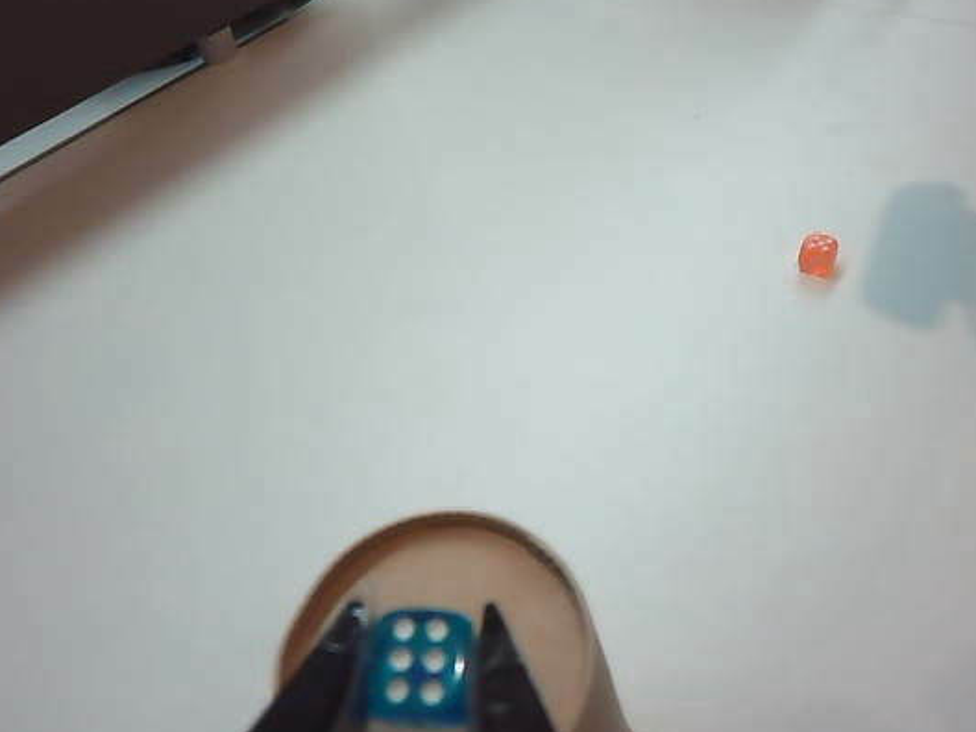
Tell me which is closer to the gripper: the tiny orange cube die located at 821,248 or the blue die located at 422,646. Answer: the blue die
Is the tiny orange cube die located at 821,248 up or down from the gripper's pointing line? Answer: down
